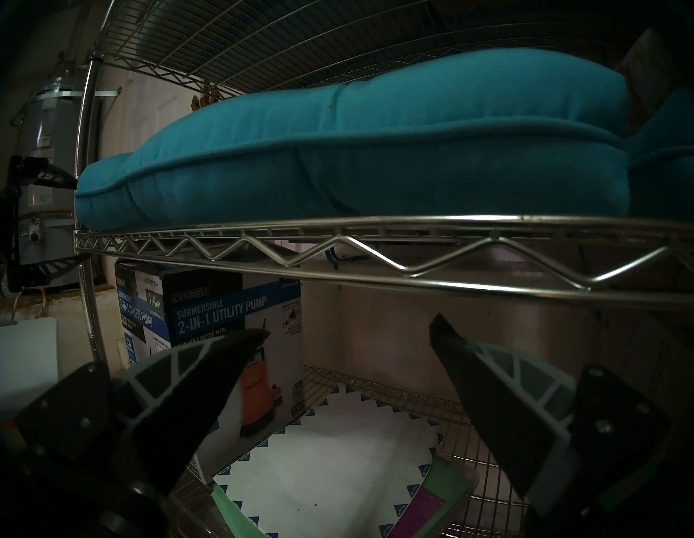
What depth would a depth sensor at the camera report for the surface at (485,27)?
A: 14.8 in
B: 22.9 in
A

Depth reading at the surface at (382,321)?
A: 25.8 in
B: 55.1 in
A

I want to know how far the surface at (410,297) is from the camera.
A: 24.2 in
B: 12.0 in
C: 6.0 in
A

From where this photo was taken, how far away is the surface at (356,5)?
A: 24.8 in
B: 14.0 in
B

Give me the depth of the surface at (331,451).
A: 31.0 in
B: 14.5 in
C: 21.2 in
B

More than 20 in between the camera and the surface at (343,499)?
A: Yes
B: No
B

